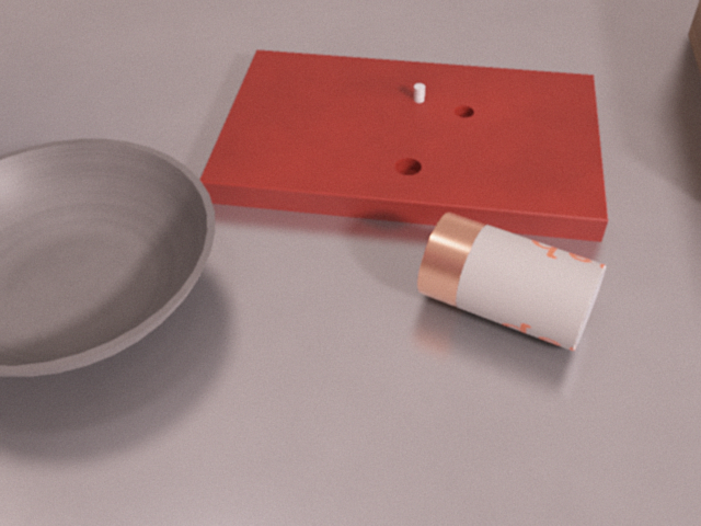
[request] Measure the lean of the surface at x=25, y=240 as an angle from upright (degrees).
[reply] Approx. 63°.
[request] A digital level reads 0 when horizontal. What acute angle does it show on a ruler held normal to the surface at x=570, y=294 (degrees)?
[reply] Approx. 55°.
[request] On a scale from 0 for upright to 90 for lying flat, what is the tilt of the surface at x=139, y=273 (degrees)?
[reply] Approx. 90°.
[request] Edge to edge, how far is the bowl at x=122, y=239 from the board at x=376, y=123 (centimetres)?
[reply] Approx. 1.6 cm.
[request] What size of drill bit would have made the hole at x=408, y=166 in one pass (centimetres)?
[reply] Approx. 1.2 cm.
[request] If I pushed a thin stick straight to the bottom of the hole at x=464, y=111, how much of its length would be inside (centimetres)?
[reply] Approx. 0.5 cm.
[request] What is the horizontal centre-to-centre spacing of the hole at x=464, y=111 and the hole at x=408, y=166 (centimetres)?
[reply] Approx. 4.9 cm.
